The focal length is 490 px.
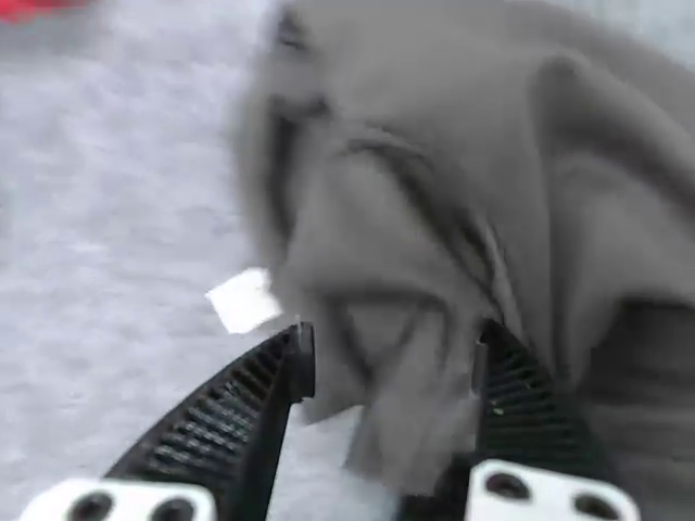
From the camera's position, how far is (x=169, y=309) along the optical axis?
0.490ft

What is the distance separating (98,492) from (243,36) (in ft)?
0.376

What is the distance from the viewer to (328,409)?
15.2cm

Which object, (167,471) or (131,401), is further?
(131,401)

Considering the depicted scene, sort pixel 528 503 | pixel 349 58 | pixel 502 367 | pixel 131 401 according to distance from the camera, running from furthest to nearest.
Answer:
pixel 131 401, pixel 349 58, pixel 502 367, pixel 528 503

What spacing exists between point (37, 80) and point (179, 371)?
9.2 cm

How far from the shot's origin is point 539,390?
99 millimetres

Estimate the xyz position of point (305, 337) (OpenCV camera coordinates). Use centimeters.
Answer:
(-0.7, 2.0, 12.2)

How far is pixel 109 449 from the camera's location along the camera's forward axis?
158mm

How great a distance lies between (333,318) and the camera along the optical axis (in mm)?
145

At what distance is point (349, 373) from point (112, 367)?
73mm

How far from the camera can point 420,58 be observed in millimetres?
132

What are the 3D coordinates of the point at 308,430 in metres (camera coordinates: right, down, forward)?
(-0.008, 0.055, 0.158)

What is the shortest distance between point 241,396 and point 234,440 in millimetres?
12

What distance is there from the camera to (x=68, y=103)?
0.454 ft

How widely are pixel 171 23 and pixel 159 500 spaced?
0.119m

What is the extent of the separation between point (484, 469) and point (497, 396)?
25 millimetres

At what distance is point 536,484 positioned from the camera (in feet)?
0.238

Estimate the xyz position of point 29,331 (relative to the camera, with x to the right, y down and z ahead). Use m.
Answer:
(-0.092, 0.023, 0.150)

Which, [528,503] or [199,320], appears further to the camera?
[199,320]

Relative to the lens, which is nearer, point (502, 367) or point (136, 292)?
point (502, 367)

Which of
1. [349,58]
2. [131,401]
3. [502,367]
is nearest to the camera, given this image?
[502,367]

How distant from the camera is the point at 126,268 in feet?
0.482
